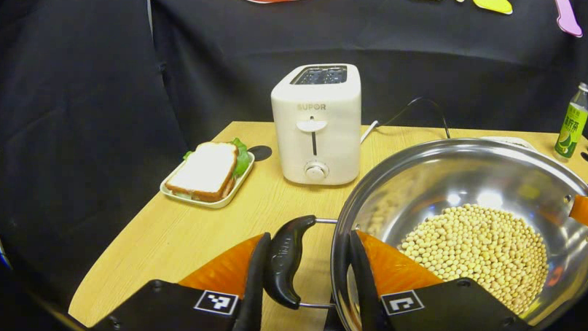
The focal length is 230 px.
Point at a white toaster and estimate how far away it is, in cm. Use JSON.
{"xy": [316, 94], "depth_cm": 27.1}
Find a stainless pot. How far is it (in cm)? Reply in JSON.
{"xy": [449, 173], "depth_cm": 21.3}
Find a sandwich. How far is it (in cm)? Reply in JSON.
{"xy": [203, 180], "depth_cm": 30.4}
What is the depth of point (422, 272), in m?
0.084
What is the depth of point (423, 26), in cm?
47.6
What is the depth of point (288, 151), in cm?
31.3
